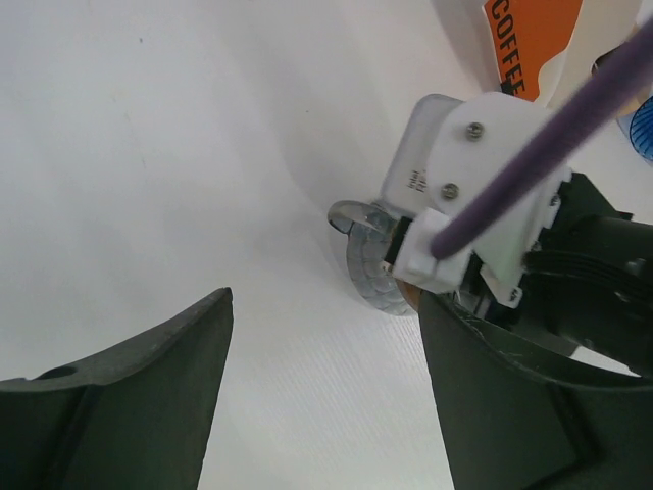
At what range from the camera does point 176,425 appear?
95 millimetres

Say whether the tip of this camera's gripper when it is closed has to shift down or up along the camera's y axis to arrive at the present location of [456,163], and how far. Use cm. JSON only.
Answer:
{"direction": "up", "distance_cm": 4.4}

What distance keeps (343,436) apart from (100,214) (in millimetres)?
278

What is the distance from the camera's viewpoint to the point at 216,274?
13.18 inches

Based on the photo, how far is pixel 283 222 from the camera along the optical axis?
1.150 feet

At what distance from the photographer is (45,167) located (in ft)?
1.011

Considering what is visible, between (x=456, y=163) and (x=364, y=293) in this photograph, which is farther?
(x=364, y=293)

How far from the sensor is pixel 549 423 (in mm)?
62

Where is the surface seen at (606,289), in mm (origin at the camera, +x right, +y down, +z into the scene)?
(103, 15, 146)

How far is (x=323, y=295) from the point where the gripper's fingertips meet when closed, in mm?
208

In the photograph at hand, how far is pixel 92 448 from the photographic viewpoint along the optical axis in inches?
2.49

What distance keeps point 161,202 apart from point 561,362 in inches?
12.42

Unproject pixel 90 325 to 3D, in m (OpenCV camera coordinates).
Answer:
(-0.188, 0.060, 0.310)

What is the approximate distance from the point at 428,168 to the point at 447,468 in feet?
1.159

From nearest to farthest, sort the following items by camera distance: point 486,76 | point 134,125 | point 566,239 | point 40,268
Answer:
point 566,239 < point 40,268 < point 134,125 < point 486,76

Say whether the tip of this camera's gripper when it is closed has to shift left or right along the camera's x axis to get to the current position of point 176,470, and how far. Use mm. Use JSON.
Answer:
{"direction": "left", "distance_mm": 35}

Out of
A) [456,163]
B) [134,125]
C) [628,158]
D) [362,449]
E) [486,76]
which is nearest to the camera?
[456,163]

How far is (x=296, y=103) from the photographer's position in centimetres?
35.9

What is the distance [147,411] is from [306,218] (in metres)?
0.282

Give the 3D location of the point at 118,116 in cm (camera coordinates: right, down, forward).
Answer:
(-17.2, -10.7, 32.3)

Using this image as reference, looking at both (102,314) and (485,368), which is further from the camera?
(102,314)

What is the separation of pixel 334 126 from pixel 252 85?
80mm

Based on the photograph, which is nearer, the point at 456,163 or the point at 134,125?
the point at 456,163

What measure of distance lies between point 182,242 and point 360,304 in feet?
0.539

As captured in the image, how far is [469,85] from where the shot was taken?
0.404 meters

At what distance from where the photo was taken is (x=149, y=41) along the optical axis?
33.2 centimetres

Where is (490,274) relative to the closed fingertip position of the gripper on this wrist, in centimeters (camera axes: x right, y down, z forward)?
(6.4, -0.8, 0.4)
